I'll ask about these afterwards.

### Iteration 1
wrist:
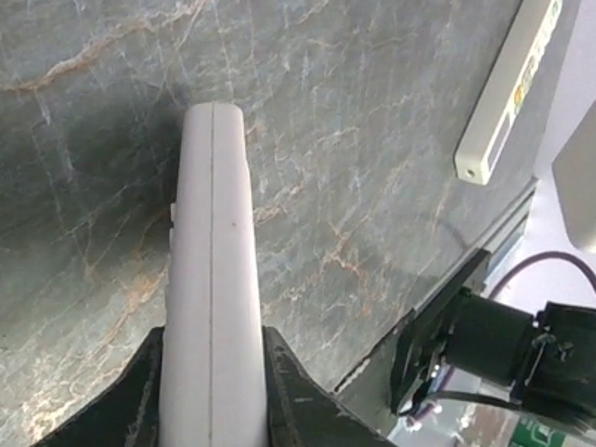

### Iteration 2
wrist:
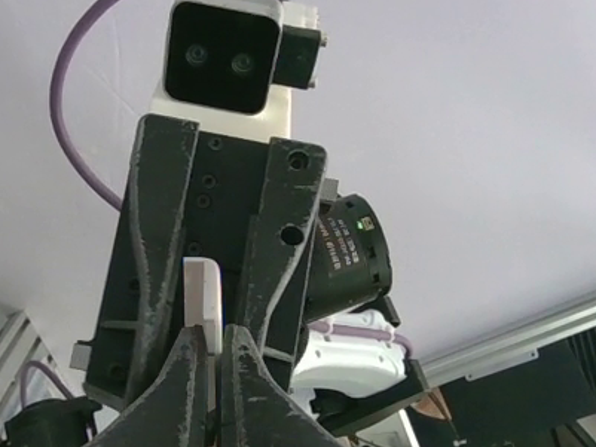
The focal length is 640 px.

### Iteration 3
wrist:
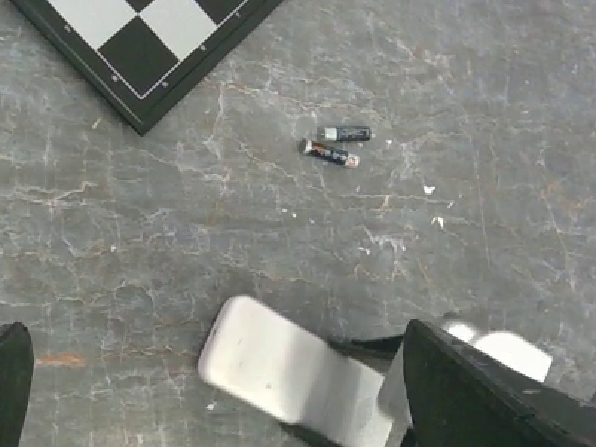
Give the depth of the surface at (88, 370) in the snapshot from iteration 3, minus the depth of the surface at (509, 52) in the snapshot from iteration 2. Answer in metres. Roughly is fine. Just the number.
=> -0.44
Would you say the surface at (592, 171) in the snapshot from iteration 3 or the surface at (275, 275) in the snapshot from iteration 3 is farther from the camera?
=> surface at (592, 171) in the snapshot from iteration 3
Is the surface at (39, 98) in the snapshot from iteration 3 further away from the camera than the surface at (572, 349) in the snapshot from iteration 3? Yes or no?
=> no
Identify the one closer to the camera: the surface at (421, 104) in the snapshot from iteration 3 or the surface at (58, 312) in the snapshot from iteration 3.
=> surface at (58, 312) in the snapshot from iteration 3
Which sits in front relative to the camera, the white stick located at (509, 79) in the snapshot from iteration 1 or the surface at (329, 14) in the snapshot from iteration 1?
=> surface at (329, 14) in the snapshot from iteration 1
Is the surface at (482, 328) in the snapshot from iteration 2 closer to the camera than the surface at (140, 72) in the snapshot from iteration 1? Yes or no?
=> no
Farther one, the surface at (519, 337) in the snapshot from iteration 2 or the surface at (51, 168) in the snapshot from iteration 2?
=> surface at (519, 337) in the snapshot from iteration 2
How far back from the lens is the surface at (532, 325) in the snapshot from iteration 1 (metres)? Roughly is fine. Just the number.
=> 0.50
